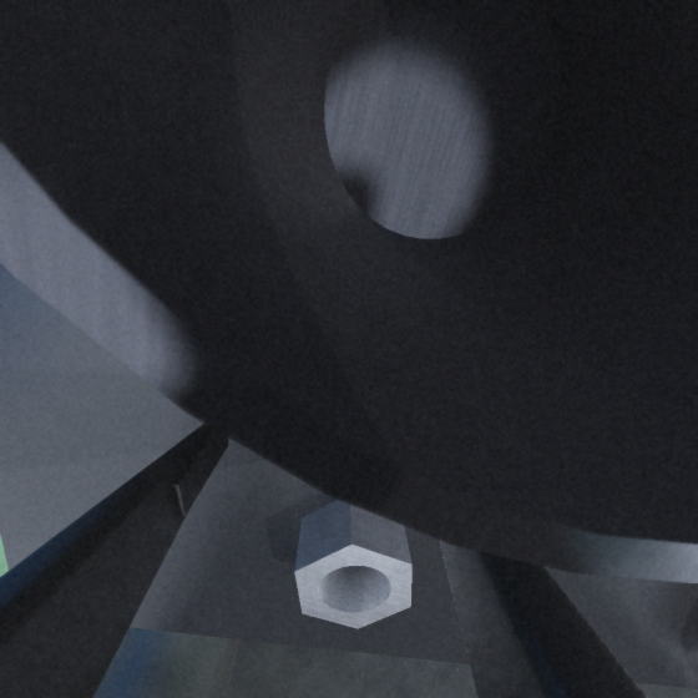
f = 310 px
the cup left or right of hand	Right.
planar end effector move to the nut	0.011 m right; 0.064 m down.
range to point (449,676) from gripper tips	0.443 m.
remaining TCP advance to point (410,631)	0.009 m.
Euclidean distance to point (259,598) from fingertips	0.095 m.
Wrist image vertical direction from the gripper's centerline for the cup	Up.
